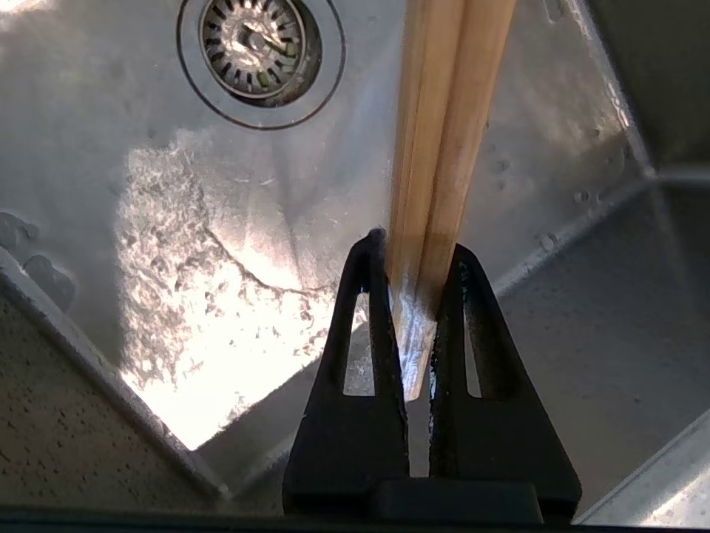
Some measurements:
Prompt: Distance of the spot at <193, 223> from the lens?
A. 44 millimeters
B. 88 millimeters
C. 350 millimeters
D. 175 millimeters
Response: C.

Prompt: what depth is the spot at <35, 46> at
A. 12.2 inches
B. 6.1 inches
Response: A.

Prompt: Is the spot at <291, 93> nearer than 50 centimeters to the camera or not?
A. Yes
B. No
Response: A.

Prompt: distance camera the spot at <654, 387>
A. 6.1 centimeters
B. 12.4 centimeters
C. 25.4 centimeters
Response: C.

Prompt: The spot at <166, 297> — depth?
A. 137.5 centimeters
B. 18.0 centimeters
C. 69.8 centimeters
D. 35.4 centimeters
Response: D.

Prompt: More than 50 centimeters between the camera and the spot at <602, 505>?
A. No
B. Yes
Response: A.

